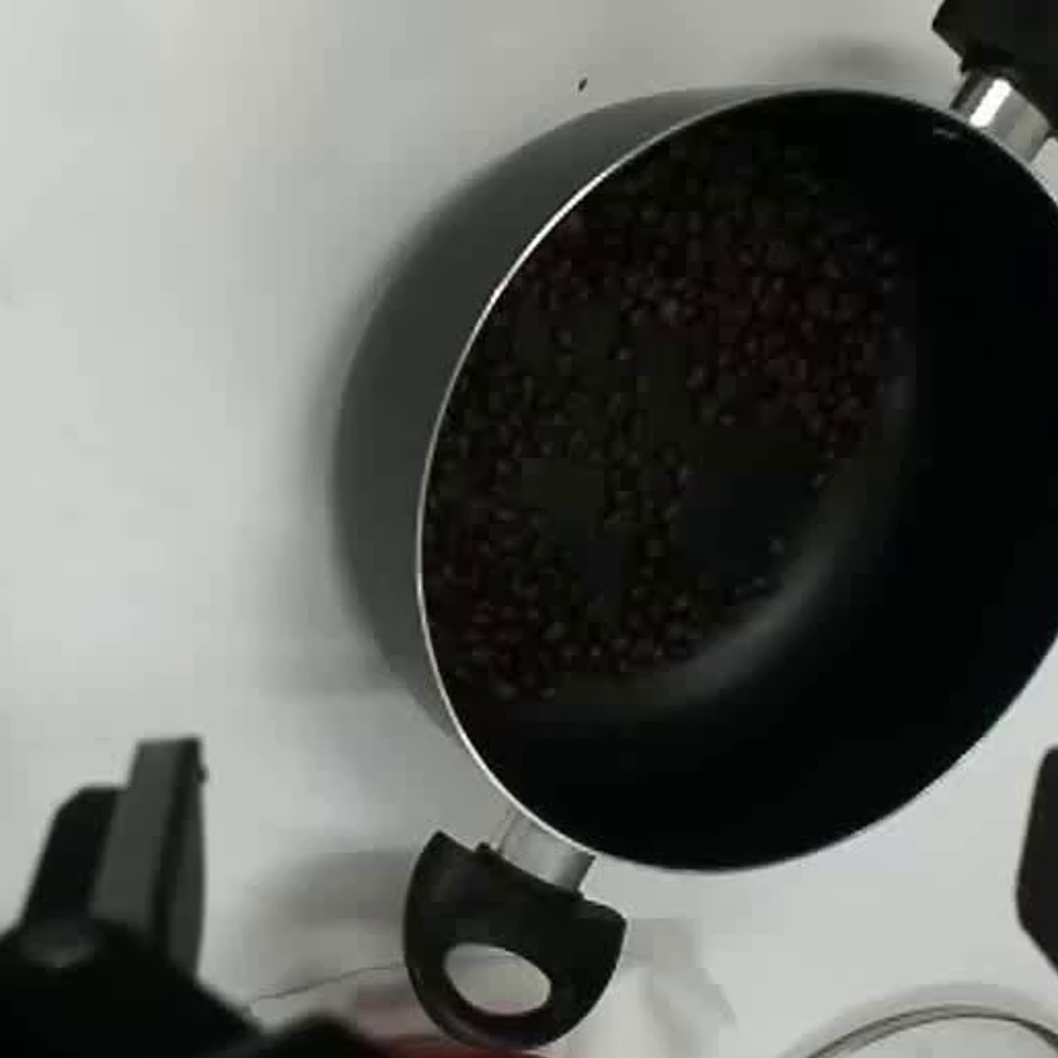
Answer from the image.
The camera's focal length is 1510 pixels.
width of the handle near <483, 902>: 2.9 in.
the handle near <483, 902> depth from viewpoint: 20.3 in.
